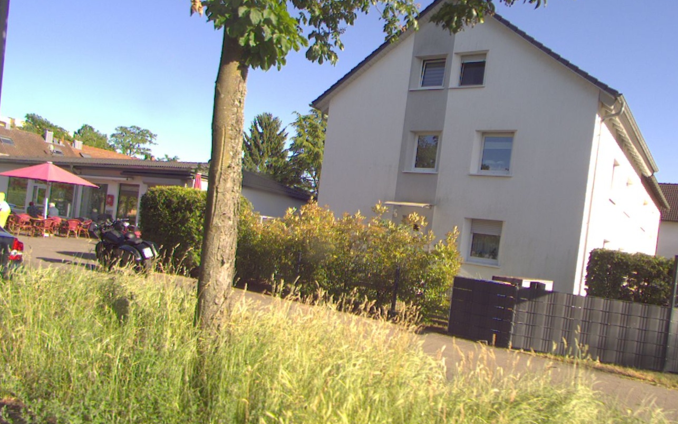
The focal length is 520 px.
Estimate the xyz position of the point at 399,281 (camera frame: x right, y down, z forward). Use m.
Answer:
(1.20, 1.31, 10.07)

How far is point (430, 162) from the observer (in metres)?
20.6

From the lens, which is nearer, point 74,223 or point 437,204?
point 437,204

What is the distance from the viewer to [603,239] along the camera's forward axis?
1714 centimetres

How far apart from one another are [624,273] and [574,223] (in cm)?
254

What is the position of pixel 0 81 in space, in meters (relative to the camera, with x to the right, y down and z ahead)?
(-4.06, -1.50, 6.80)

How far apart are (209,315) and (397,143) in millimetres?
14890

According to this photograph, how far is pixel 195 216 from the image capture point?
43.6ft

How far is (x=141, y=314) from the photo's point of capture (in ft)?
17.4

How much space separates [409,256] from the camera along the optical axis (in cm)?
1056

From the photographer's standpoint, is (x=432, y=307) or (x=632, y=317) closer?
(x=632, y=317)

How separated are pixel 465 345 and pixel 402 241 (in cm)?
282

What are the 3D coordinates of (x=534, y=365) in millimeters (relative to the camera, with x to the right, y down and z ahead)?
(2944, 2206, 7455)

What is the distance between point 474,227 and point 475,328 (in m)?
8.35

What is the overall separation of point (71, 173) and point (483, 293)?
80.7ft

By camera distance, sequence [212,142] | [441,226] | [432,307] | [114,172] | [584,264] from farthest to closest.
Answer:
1. [114,172]
2. [441,226]
3. [584,264]
4. [432,307]
5. [212,142]

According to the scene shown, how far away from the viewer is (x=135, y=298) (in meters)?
5.55

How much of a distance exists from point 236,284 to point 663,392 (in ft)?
19.8

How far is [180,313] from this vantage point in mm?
4683

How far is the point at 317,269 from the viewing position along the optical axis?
11.6 meters

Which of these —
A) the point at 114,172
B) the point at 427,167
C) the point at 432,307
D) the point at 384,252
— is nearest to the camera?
the point at 432,307

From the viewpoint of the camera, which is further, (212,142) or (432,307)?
(432,307)

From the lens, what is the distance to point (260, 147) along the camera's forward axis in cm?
7290
